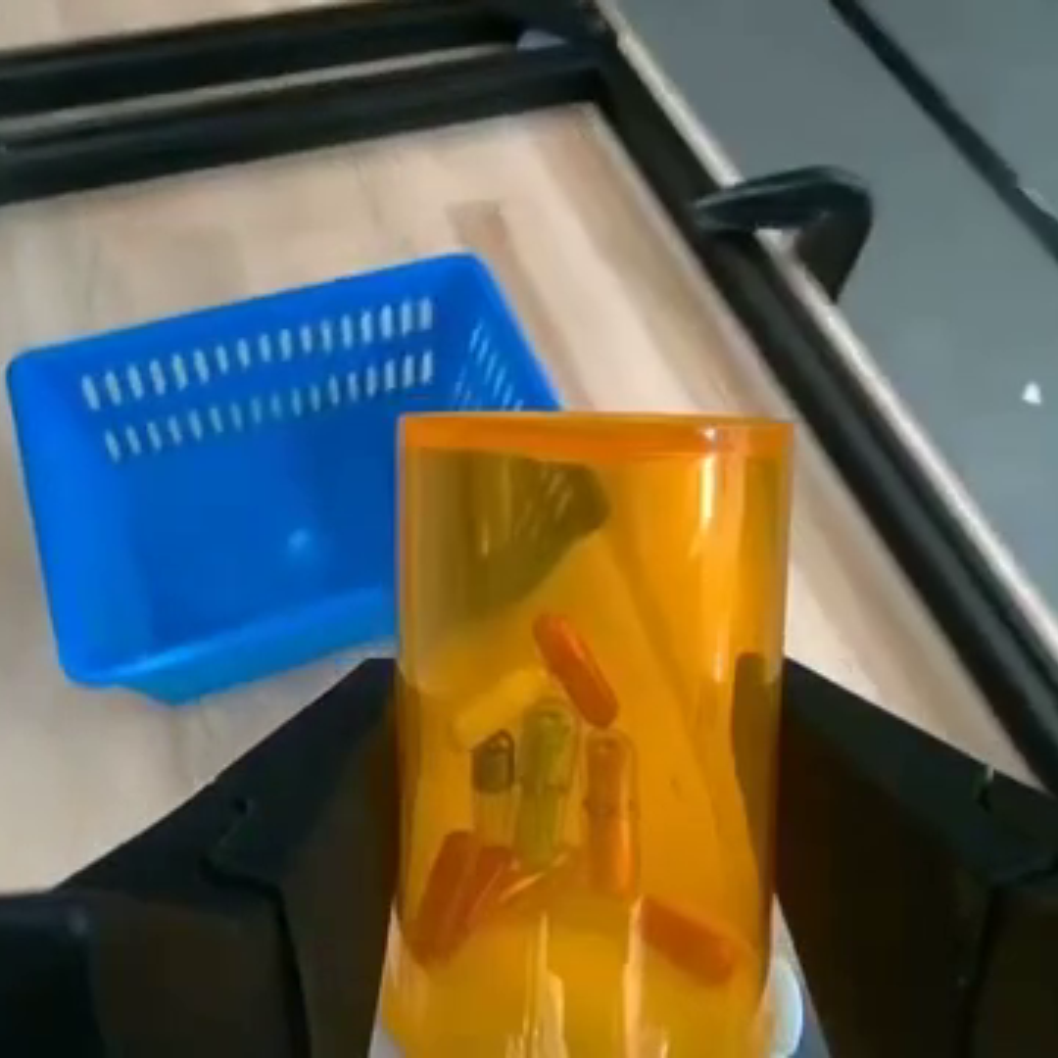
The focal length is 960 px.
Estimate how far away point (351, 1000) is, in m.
0.08
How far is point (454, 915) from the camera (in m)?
0.08
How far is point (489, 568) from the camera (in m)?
0.08
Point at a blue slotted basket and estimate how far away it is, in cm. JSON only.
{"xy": [204, 421], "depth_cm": 32.8}
